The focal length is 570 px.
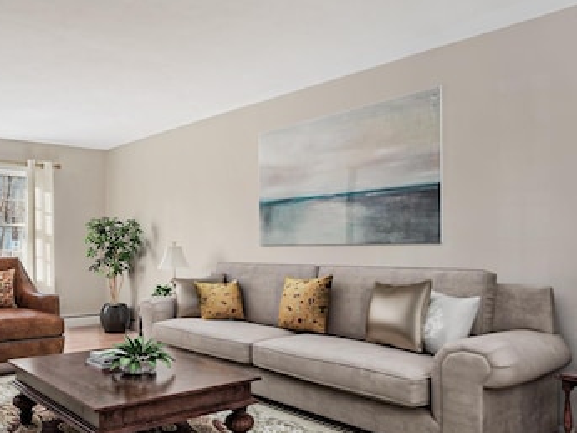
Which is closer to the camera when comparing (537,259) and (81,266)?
(537,259)

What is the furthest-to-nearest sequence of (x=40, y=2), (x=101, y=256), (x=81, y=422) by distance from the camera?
(x=101, y=256) → (x=40, y=2) → (x=81, y=422)

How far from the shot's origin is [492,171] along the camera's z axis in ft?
12.0

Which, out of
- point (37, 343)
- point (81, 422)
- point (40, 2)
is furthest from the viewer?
point (37, 343)

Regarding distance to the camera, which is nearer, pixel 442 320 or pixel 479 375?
pixel 479 375

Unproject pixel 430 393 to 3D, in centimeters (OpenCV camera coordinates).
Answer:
(71, 90, 292)

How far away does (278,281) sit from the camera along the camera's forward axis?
15.2ft

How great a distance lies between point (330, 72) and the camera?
14.9 ft

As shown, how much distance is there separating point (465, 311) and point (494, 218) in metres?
0.68

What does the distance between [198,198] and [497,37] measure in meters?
3.31

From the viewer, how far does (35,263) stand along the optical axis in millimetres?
6766

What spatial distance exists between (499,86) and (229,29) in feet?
5.56

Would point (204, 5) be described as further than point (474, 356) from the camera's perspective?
Yes

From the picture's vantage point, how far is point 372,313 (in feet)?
12.0

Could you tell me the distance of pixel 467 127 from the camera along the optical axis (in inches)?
149

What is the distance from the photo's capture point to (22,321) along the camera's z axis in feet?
15.0

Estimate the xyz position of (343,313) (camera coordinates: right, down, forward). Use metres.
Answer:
(0.38, 0.69, 4.05)

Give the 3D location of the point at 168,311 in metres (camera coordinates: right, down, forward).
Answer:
(-1.09, 0.86, 5.01)

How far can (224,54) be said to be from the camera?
4.08 m

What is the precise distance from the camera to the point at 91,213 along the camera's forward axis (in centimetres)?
737

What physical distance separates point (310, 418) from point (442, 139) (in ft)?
6.57

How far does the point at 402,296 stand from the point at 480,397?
889 mm

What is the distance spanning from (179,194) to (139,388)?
3659 mm
